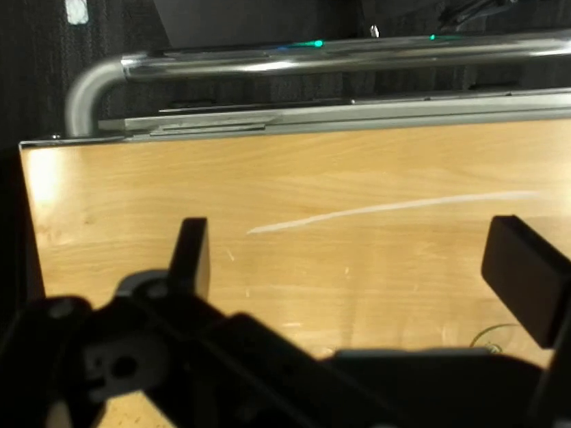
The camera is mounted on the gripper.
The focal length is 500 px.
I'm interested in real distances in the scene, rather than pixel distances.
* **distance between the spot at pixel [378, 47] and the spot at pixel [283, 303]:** 21 cm
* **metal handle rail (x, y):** [375, 55]
